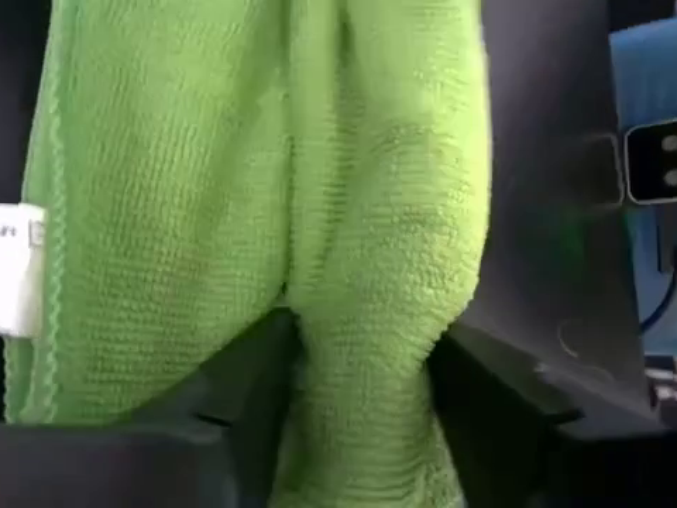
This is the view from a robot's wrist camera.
Pixel (213,287) has a depth from the camera of 9.2 cm.
The real-world distance between pixel (533,295) and pixel (394,295) is approximately 18.8 cm.
The estimated depth of pixel (193,270) from the camera is 9.0 cm.
